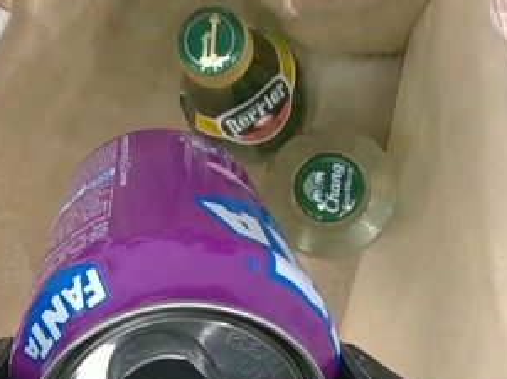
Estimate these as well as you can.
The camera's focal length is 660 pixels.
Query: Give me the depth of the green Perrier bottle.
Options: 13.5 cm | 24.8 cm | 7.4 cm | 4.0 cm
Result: 24.8 cm
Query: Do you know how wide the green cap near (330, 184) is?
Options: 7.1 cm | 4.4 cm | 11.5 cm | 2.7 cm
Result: 2.7 cm
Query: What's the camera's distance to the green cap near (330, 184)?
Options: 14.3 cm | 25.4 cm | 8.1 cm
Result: 25.4 cm
